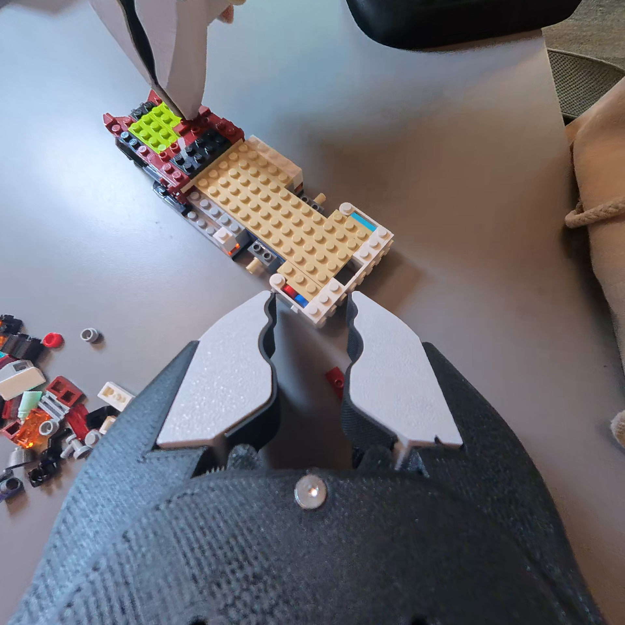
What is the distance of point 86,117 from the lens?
18.9 centimetres

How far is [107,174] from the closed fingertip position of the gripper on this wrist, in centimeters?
16.4

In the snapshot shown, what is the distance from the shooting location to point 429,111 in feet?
0.62

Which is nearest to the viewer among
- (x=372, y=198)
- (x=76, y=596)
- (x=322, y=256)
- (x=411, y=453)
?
(x=76, y=596)

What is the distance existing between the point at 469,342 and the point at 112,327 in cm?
20.0

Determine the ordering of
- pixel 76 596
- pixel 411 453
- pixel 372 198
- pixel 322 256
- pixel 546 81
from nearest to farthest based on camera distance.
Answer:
pixel 76 596, pixel 411 453, pixel 322 256, pixel 372 198, pixel 546 81

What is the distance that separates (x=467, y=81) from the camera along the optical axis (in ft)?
0.64

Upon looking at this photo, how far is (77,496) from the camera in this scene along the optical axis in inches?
2.05

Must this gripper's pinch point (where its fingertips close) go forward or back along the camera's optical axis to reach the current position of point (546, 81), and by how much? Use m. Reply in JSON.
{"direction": "forward", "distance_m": 0.049}

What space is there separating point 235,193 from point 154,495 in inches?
5.57

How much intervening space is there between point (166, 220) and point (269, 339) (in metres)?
0.12

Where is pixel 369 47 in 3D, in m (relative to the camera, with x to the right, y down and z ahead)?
(0.044, -0.207, 0.205)

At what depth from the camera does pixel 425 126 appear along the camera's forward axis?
7.24 inches

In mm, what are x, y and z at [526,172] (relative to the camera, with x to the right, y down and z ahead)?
(141, -93, 173)

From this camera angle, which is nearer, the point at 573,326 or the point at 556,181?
the point at 573,326

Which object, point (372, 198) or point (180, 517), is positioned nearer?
point (180, 517)

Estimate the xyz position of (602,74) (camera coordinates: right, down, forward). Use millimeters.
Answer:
(324, -266, 293)

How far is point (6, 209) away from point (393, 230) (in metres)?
0.25

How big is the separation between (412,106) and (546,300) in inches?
6.27

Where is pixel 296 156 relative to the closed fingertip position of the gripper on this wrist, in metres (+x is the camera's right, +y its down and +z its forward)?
(-0.010, -0.097, 0.034)

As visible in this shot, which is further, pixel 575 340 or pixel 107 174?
pixel 107 174

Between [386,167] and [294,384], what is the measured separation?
152 millimetres

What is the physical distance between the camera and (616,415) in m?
0.13

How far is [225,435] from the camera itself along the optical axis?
0.208 ft

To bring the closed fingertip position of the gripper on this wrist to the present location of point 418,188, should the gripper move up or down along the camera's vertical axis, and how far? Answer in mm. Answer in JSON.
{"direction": "up", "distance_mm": 72}

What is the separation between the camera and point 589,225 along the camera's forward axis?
5.92 inches

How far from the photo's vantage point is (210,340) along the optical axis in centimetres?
9.3
